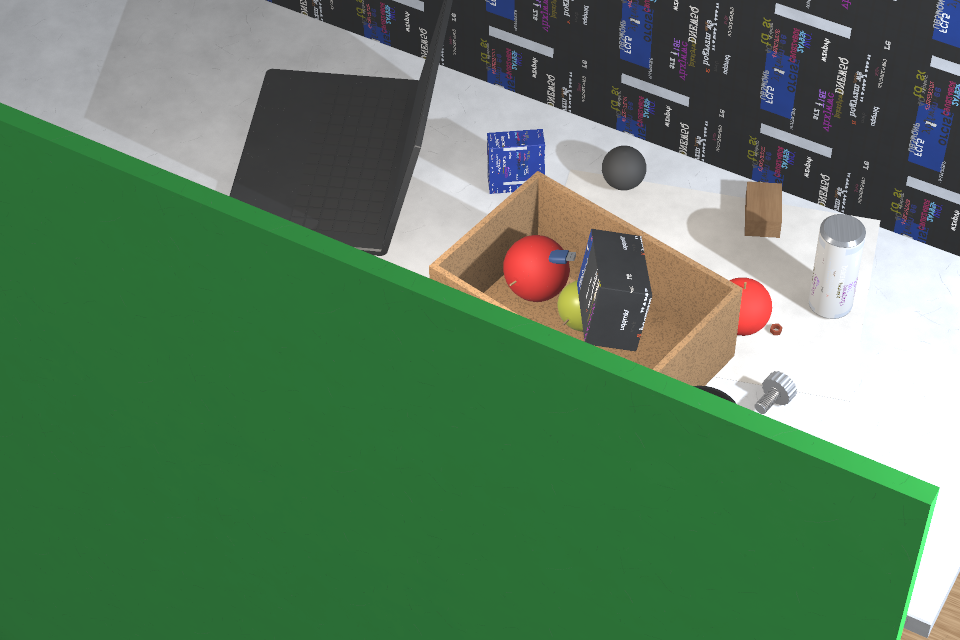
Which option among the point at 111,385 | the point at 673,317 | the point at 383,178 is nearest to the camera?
the point at 111,385

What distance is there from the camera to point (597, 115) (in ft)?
10.180

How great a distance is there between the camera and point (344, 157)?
2631mm

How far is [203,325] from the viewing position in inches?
79.76

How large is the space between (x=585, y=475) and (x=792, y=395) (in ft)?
1.826

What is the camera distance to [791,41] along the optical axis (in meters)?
2.804

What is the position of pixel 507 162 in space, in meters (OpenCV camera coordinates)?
(0.034, -0.197, 2.562)

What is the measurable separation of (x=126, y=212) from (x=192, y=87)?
817 millimetres

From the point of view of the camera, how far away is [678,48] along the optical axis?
2921mm

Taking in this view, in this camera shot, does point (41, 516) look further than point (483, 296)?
Yes

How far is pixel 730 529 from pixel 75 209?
27.90 inches

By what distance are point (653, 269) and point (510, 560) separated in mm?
508

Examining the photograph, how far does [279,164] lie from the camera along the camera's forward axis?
2626mm

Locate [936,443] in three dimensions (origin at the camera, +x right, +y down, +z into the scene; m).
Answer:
(0.520, 0.141, 2.331)

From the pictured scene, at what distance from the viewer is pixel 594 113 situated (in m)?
3.103

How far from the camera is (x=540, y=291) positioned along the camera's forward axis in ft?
7.972

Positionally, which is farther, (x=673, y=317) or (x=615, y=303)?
(x=673, y=317)
